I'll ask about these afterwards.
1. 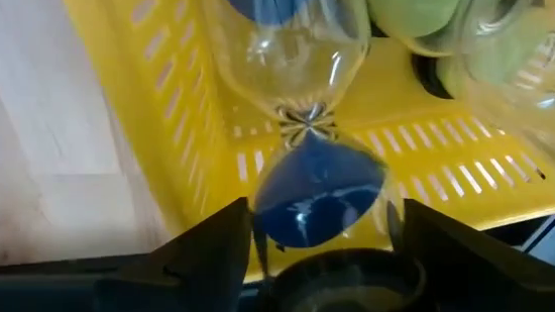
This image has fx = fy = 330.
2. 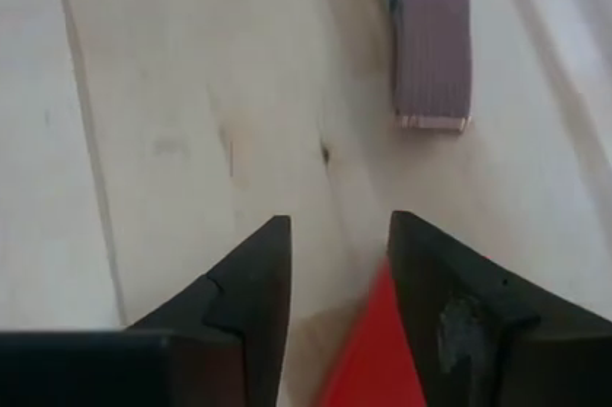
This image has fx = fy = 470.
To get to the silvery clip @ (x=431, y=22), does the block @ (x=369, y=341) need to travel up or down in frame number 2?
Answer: up
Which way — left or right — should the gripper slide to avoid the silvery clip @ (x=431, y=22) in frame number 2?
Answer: left
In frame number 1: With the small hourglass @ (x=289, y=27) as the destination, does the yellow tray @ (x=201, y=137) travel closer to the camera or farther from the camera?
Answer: closer
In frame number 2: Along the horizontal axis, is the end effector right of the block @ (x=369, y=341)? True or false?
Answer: false
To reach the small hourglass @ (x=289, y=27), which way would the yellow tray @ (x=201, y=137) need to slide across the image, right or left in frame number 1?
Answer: right
